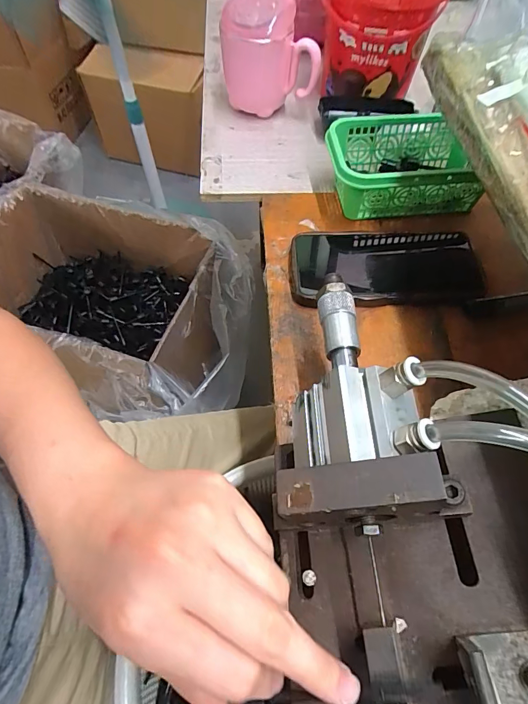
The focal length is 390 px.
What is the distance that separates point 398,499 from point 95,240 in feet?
2.949

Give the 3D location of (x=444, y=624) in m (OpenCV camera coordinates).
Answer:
(0.089, 0.135, 0.184)

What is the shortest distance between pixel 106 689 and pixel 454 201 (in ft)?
1.788

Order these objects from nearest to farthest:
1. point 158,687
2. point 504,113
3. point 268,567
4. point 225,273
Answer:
point 268,567
point 504,113
point 158,687
point 225,273

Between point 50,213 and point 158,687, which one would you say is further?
point 50,213

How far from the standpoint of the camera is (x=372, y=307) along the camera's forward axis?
1.105 ft

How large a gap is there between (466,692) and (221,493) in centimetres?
14.8

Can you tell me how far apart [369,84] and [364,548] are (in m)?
0.484

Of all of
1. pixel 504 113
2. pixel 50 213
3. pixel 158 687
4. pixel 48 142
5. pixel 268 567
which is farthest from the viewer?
pixel 48 142

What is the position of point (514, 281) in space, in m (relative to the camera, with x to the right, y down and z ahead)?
(0.236, -0.065, 0.362)

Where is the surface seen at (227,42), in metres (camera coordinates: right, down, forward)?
(-0.036, -0.320, 0.422)

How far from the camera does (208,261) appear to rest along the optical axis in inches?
28.16

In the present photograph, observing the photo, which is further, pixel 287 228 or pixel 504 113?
pixel 287 228

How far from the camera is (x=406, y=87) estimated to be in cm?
47.3

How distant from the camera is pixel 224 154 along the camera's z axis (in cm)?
45.3

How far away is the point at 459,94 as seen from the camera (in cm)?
26.4

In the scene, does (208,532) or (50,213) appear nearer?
(208,532)

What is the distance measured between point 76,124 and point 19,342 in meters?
1.688

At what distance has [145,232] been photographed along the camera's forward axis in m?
0.818

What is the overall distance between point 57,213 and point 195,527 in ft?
2.913

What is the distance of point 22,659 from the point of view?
27.1cm

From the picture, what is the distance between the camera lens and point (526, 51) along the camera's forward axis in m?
0.250

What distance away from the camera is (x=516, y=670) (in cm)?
16.4
